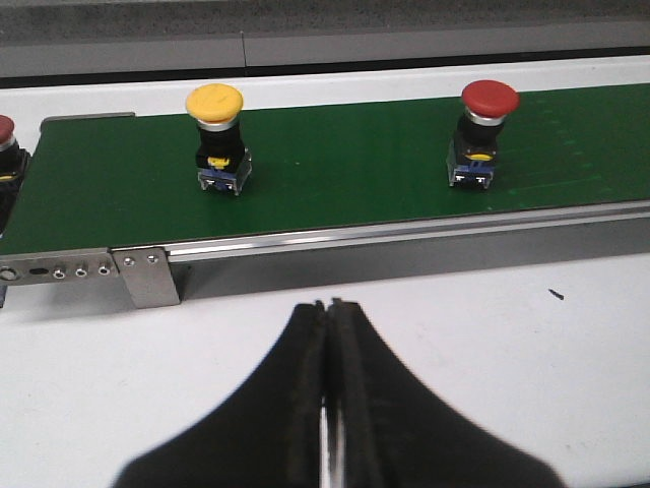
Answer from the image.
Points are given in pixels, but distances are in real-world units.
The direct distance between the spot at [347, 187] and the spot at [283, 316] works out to 11.0 centimetres.
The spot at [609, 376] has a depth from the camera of 35.3 centimetres.
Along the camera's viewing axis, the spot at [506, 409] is 33.7 centimetres out.
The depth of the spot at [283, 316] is 38.1 centimetres.
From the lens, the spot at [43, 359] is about 35.3 centimetres away.
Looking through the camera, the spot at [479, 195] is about 37.3 centimetres away.
